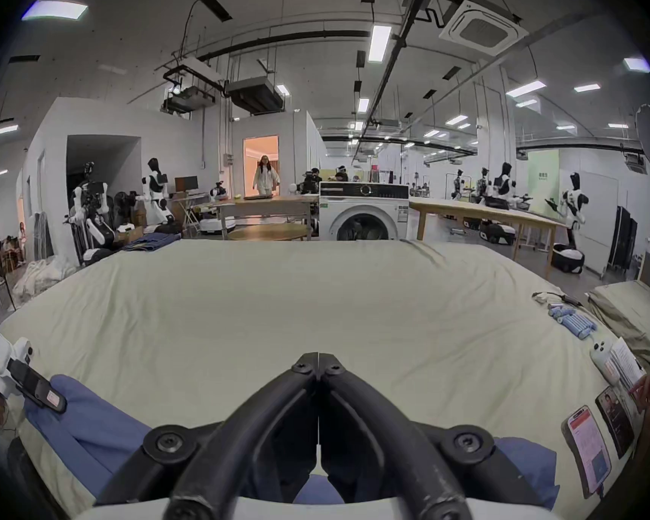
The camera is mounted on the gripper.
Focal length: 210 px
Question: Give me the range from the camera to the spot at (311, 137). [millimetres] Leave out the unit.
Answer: 6170

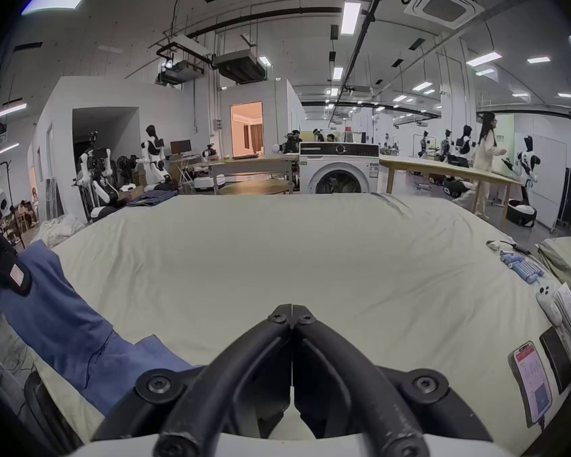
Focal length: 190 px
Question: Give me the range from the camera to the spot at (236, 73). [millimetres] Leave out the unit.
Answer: 4147

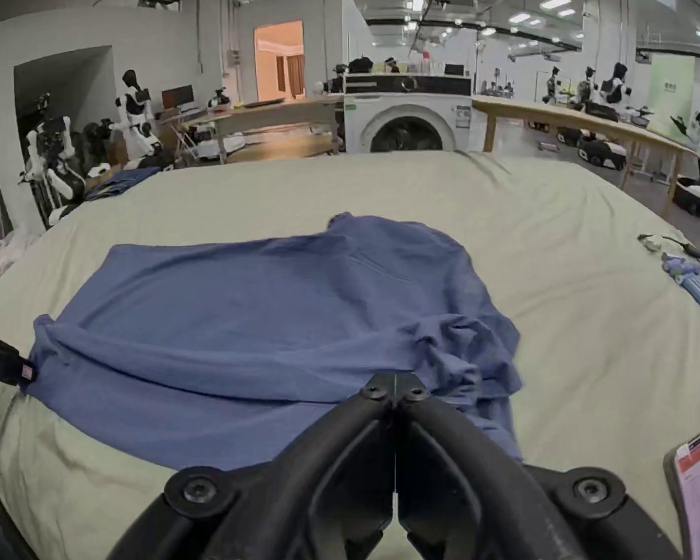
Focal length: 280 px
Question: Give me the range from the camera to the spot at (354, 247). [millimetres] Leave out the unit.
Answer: 337

